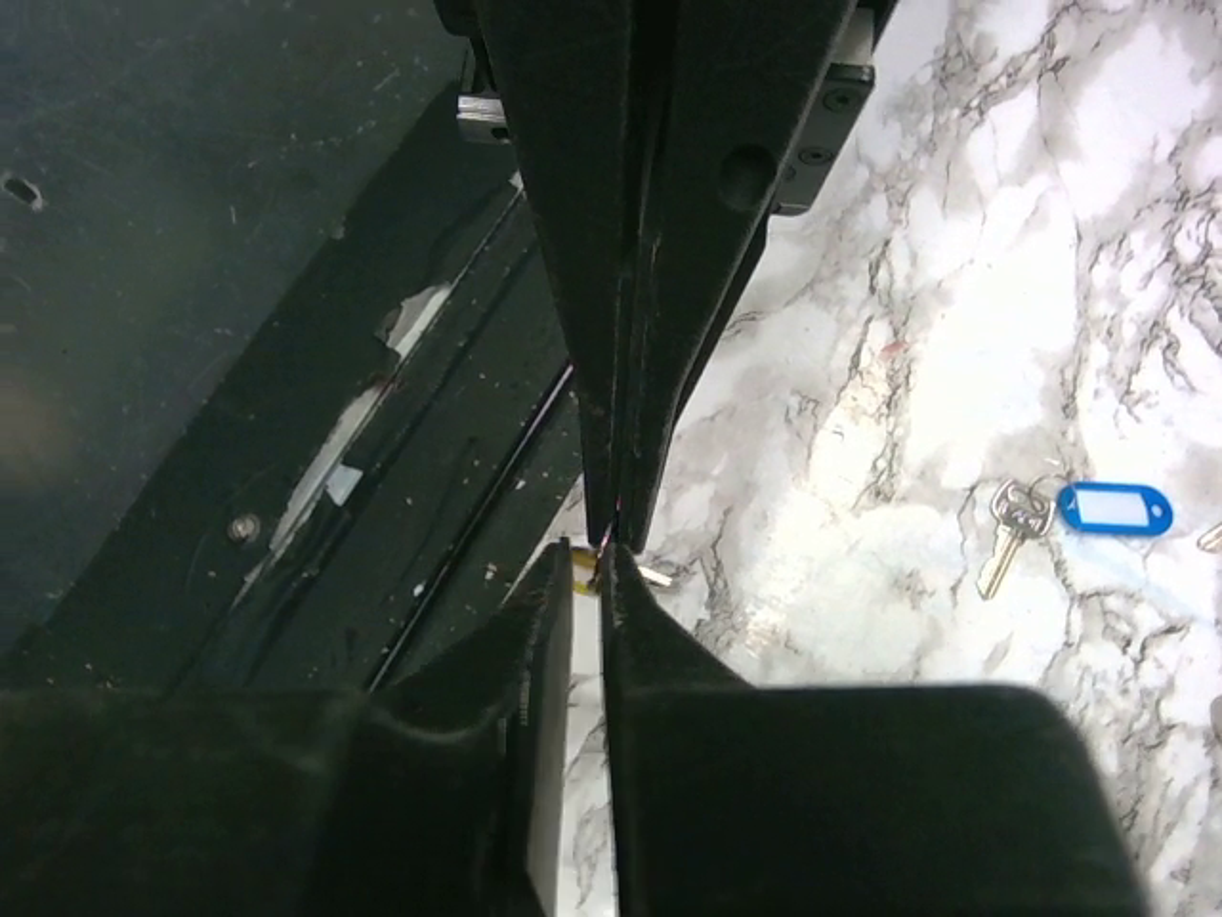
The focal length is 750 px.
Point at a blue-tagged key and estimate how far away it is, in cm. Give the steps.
Pixel: (1096, 507)
Edges: (1058, 506), (1171, 511)
Apparent size = √((1171 − 1058)² + (511 − 506)²) = 113 px
Real size ≈ 5.0 cm
Depth = focal length × real size / apparent size = 750 × 5.0 / 113 = 33.2 cm
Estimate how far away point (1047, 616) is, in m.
0.303
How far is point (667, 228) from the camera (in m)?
0.110
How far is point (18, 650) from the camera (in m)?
0.285
